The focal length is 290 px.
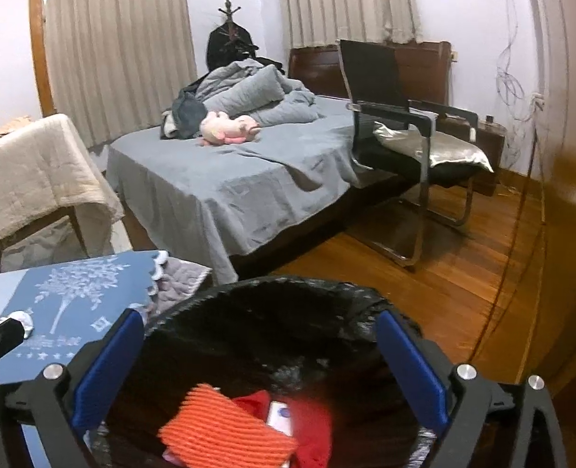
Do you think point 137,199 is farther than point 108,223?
Yes

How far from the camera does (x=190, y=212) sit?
90.9 cm

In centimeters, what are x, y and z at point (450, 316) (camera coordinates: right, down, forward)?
(59.6, 29.7, 90.4)

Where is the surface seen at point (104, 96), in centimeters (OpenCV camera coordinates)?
(-164.8, -126.6, 202.8)

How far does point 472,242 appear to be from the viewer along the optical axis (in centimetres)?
126.0

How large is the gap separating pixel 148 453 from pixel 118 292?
0.847 feet

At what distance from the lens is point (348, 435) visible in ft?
0.898

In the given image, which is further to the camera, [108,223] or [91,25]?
[91,25]

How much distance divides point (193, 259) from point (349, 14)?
247.2 cm

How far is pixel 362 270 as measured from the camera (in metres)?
1.163

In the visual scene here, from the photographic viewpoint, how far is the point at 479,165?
0.949 meters

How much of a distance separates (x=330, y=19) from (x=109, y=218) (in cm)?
264.5

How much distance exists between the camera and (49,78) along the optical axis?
1587 millimetres

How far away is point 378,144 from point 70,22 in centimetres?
272.7

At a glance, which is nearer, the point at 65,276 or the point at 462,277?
the point at 65,276

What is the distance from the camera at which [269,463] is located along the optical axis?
0.227 metres

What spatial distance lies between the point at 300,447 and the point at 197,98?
6.337 feet

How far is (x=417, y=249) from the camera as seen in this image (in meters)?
1.082

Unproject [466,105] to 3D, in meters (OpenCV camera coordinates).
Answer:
(1.422, -0.988, 1.787)

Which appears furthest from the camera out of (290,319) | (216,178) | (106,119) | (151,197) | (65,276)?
(106,119)

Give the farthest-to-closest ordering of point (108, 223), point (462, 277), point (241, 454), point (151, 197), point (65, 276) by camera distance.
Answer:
point (151, 197), point (462, 277), point (108, 223), point (65, 276), point (241, 454)

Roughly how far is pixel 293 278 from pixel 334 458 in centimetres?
23.7

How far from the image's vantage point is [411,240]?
4.228ft
